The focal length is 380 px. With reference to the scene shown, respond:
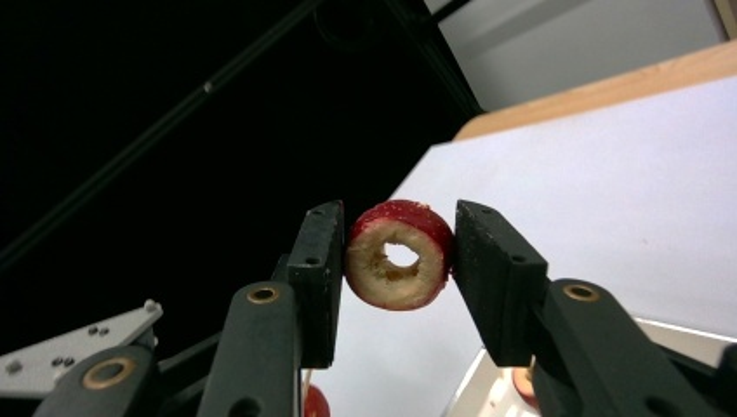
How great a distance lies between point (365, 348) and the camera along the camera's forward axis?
365 mm

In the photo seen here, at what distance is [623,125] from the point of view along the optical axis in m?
0.346

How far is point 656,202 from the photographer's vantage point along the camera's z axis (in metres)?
0.262

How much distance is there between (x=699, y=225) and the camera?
0.229m

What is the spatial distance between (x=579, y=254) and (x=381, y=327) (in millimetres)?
192

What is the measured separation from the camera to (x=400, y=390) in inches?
11.64

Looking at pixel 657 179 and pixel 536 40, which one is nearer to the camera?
pixel 657 179

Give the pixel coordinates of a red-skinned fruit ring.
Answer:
(400, 256)

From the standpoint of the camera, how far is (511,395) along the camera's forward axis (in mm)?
228

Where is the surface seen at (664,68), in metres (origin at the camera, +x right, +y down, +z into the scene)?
(0.312, -0.146, 0.393)

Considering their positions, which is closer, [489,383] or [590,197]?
[489,383]

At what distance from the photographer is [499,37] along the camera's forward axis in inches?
62.82

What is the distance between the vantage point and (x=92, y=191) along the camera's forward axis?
113.2 cm

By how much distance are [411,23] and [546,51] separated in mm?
561

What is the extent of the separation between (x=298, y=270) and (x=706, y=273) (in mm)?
243

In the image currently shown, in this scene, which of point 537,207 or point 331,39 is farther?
point 331,39

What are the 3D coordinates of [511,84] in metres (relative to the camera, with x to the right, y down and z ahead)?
(0.644, -0.554, 1.684)

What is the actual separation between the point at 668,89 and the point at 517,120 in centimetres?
19.2
